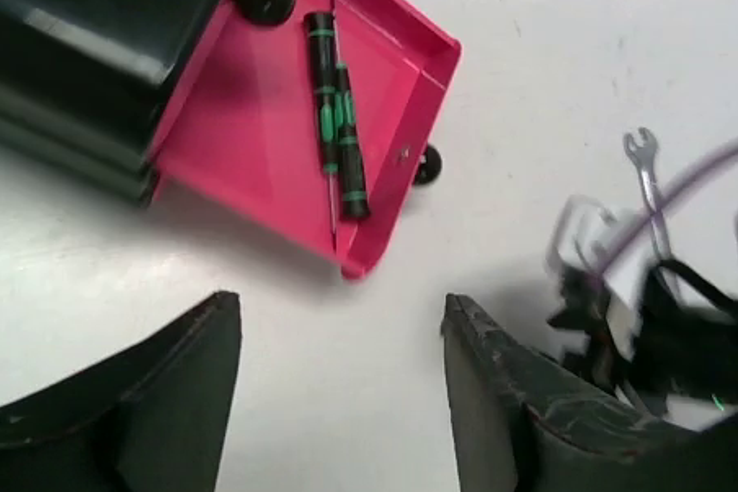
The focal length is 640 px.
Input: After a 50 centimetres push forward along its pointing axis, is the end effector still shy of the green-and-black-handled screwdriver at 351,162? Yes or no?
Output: no
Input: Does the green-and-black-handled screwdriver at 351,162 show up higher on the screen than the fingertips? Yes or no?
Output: yes
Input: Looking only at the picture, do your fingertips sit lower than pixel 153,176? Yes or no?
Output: yes
